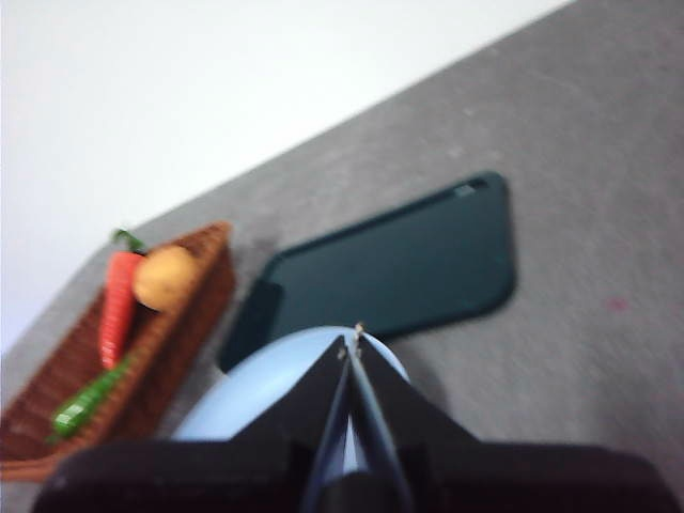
Query: In the gripper frame, what is the left/right and up/down move toward the blue plate near (257, 394)? Give it in meters.
Result: 0.071 m left, then 0.158 m down
Query: I'd like the distance from the camera to the blue plate near (257, 394). Give it in meters.
Result: ~0.365 m
